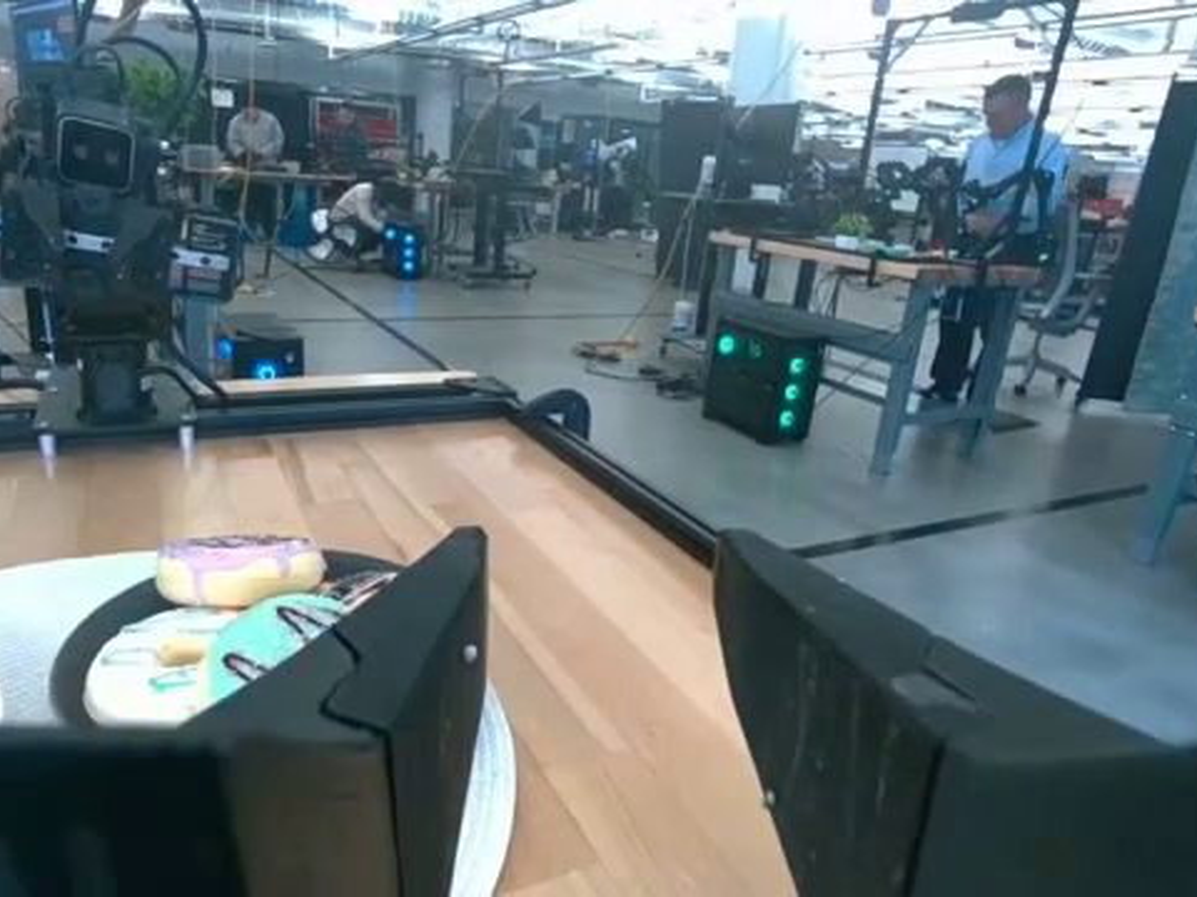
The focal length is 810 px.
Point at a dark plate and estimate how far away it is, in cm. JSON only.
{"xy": [135, 601], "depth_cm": 40.5}
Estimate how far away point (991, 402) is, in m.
3.55
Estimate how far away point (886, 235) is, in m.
3.38
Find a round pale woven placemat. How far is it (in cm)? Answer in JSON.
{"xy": [8, 611], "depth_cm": 42.4}
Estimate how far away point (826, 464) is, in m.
3.12
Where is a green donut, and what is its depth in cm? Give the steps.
Location: (285, 621)
Opposite edges: (208, 673), (322, 596)
Size in pixels = sqrt((322 - 208)^2 + (673 - 596)^2) = 138 px
True size: about 5.5 cm
Distance from the camera = focal length * true size / size in pixels = 810 * 5.5 / 138 = 32.3 cm
